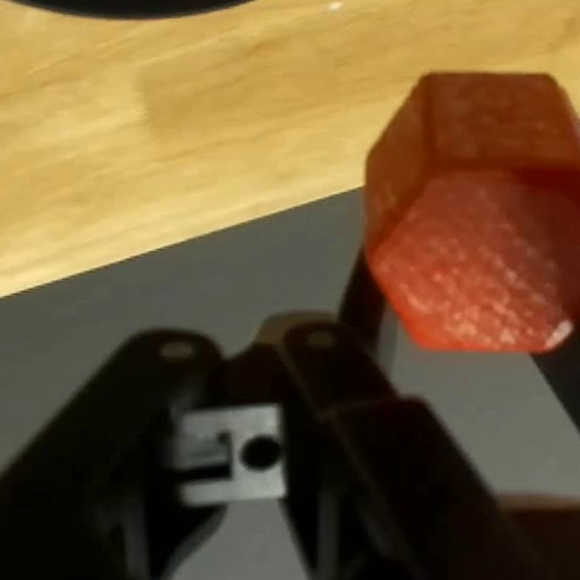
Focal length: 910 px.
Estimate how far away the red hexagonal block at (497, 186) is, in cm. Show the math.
True span ≈ 4.4 cm
Edges: (497, 74), (497, 352)
Span in pixels = 352 − 74 = 278 px
Distance = focal length × true span / span in pixels = 910 × 4.4 / 278 = 14.4 cm
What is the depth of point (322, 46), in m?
0.399
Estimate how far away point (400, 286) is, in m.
0.137
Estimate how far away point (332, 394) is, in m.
0.113
